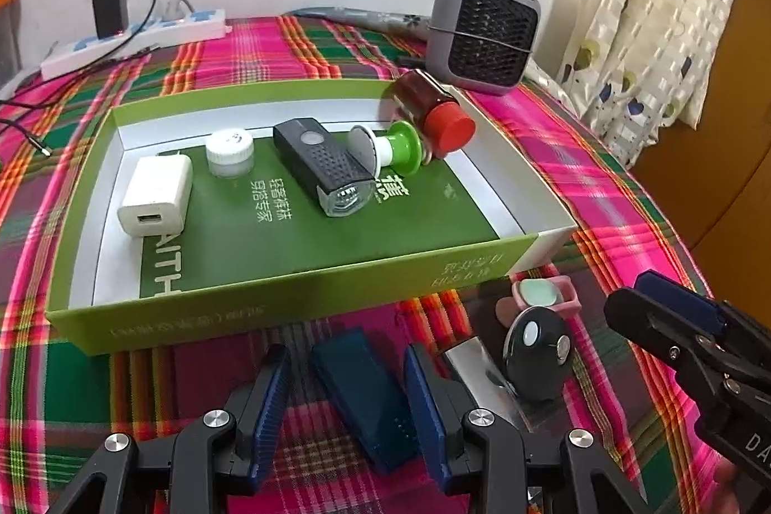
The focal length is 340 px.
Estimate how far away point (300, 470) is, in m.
0.104
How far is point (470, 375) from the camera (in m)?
0.124
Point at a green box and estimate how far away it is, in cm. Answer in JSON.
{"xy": [290, 297], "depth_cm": 11.7}
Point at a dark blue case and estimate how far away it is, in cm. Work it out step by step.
Position in the image: (365, 406)
Edges: (339, 417), (398, 380)
Size in the image = sqrt((398 - 339)^2 + (417 - 380)^2) = 70 px
True size: about 2.4 cm
Depth = focal length * true size / size in the image = 340 * 2.4 / 70 = 11.7 cm
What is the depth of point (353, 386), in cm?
11.5
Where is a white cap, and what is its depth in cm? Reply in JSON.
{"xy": [230, 153], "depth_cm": 16.5}
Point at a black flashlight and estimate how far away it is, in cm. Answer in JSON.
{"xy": [326, 166], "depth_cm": 16.1}
